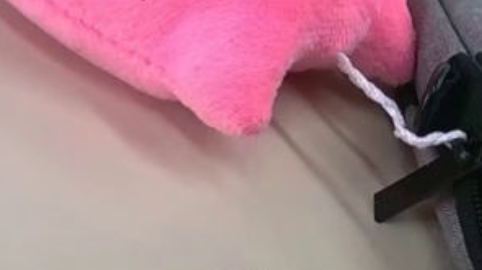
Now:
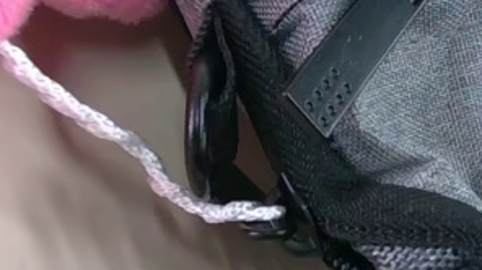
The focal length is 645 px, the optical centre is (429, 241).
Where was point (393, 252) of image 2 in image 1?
moved
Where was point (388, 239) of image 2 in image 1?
moved
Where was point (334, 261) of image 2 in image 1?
on the gripper
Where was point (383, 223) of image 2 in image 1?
moved
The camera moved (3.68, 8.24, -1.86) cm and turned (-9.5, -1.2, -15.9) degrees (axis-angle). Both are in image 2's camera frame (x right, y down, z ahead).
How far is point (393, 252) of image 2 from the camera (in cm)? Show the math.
Same point in image 1: it moved, so can't triangulate
Estimated depth ≈ 8.2 cm
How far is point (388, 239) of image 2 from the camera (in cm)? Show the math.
Same point in image 1: it moved, so can't triangulate
Estimated depth ≈ 8.1 cm
